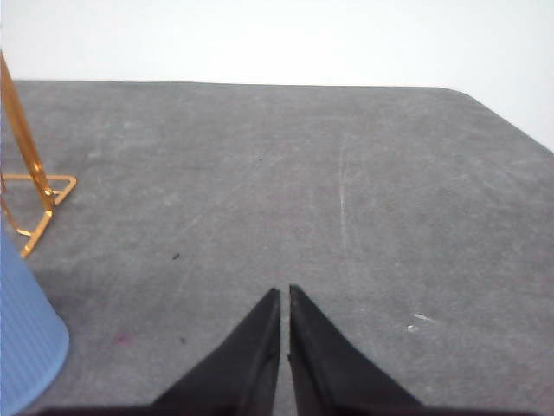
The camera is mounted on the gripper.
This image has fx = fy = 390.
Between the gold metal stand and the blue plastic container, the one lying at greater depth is the gold metal stand.
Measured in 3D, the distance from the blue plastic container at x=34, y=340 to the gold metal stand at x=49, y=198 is 166 mm.
